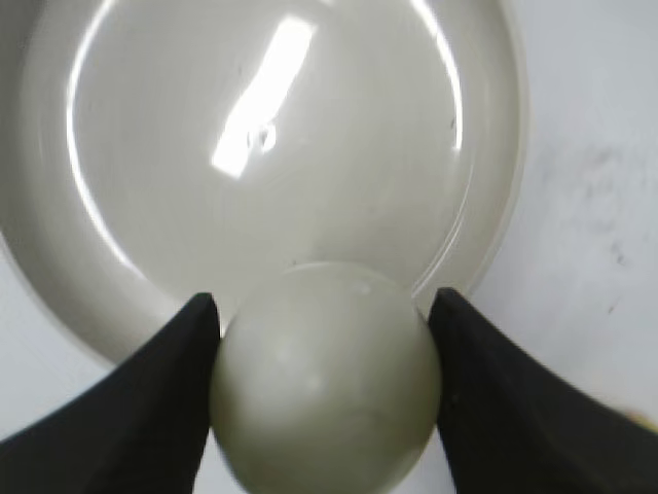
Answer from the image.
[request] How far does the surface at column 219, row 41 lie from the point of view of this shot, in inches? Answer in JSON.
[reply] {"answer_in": 8.1}
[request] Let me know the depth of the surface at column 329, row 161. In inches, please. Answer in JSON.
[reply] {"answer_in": 8.2}
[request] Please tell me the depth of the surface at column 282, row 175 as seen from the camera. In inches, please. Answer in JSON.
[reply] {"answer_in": 8.3}
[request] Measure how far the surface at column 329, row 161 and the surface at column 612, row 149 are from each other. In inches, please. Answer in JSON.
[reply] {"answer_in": 4.6}
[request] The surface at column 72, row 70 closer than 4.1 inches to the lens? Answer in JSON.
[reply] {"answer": false}
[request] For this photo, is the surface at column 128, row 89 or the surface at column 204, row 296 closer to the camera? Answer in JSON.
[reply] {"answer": "surface at column 204, row 296"}
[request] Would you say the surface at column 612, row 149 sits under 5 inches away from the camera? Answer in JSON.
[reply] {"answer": false}
